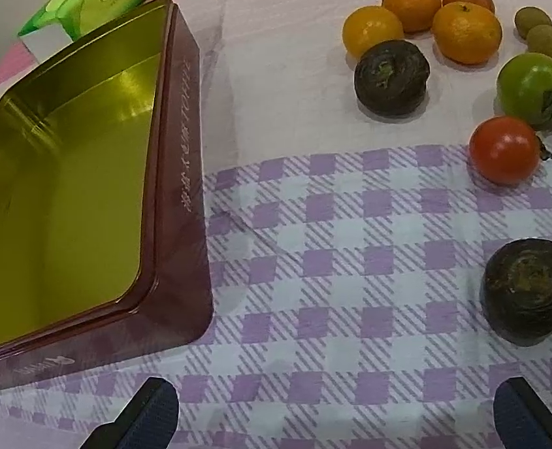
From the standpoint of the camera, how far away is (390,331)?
0.479 feet

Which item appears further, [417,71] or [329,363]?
[417,71]

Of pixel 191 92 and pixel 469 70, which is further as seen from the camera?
pixel 191 92

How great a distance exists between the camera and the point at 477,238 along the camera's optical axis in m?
0.153

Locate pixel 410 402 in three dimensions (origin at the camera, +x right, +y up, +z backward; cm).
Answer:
(4.8, -6.4, -13.0)

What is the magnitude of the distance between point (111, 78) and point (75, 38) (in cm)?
10.4

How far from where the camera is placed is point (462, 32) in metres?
0.183

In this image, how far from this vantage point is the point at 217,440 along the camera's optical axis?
0.144 metres

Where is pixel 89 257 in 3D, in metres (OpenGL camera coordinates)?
(-0.106, -0.016, -0.210)

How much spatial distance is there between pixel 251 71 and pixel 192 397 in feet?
0.635

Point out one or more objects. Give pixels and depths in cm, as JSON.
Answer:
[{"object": "check cloth", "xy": [339, 282], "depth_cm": 16.2}]

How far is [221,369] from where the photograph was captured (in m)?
0.159

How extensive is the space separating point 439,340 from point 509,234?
5.6 centimetres

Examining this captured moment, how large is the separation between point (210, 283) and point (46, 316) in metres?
0.109

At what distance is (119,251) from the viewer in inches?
8.06

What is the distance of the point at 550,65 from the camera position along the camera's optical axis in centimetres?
14.8

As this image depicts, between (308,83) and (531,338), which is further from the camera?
(308,83)

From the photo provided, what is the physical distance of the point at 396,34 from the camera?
20.1cm
